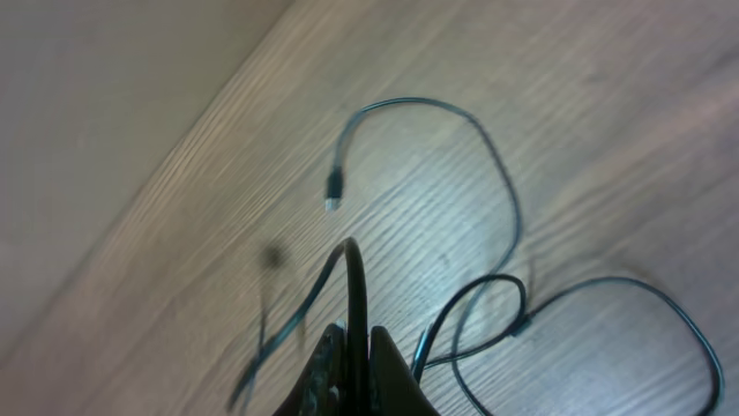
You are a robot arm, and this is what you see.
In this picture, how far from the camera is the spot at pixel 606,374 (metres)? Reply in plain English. Relative to the camera, the spot at pixel 606,374 sits at a depth of 0.329 m.
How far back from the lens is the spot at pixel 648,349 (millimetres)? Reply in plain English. The spot at pixel 648,349 is at a depth of 320 mm.
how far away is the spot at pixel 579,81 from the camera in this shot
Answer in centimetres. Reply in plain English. The distance between the lens and the spot at pixel 579,81 is 34.8 cm.
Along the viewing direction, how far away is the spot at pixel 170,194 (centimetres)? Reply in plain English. The distance between the lens and the spot at pixel 170,194 is 51.7 cm.
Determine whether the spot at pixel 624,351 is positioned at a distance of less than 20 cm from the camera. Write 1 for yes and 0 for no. 0
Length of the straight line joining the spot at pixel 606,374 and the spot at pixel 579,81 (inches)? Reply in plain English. The distance separating the spot at pixel 606,374 and the spot at pixel 579,81 is roughly 10.5 in.
